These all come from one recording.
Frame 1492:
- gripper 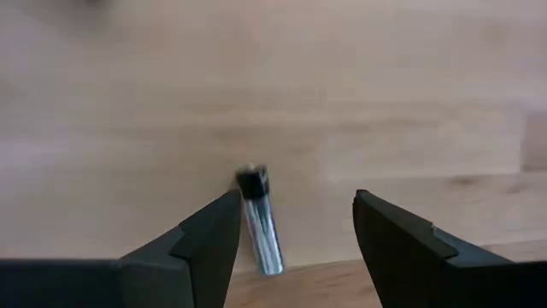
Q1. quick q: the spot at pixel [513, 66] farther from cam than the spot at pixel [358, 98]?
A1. yes

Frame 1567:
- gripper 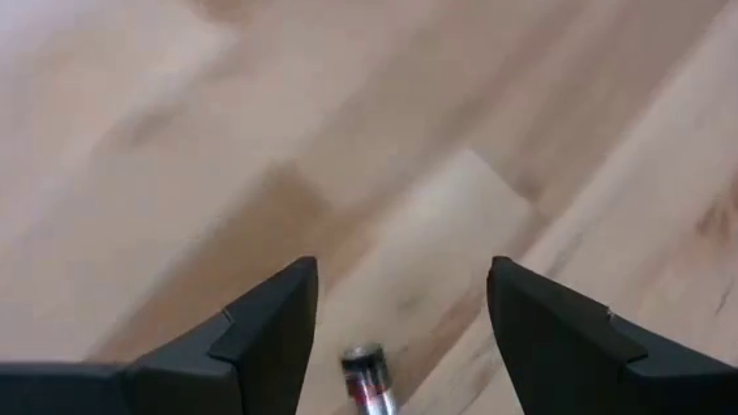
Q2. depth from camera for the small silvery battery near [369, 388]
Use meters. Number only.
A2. 0.142

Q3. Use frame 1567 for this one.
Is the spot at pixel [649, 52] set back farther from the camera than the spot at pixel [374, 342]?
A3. yes

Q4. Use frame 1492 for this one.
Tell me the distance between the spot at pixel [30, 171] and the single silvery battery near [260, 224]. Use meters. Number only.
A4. 0.100

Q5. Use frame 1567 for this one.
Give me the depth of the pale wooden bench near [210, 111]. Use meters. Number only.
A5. 0.144

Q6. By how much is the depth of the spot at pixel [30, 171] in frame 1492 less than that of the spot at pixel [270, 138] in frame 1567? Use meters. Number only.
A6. 0.033

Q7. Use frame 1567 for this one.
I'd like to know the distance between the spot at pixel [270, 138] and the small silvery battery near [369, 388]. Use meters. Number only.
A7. 0.091

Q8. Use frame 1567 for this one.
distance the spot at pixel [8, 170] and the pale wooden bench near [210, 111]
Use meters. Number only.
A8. 0.066

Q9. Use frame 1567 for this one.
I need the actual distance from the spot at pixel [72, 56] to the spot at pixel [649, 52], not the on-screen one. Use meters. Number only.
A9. 0.213

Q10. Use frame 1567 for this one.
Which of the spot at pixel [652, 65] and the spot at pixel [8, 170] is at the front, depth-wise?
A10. spot at pixel [8, 170]

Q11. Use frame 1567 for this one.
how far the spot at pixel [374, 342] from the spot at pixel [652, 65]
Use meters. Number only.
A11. 0.152

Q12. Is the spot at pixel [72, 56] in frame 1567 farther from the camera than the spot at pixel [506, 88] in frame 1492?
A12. no

